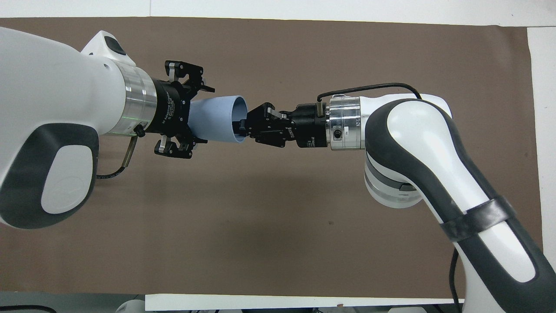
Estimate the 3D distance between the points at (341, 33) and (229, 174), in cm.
53.5
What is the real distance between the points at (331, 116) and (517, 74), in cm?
77.9
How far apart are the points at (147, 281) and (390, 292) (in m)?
0.670
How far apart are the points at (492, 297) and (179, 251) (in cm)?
74.2
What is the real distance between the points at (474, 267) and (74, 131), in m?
0.402
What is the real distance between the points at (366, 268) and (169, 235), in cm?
56.3
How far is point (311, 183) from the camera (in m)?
0.847
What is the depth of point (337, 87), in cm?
87.4
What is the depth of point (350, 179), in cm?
84.7
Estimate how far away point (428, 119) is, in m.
0.325
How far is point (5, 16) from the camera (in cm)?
88.9
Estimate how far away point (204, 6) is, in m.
0.889
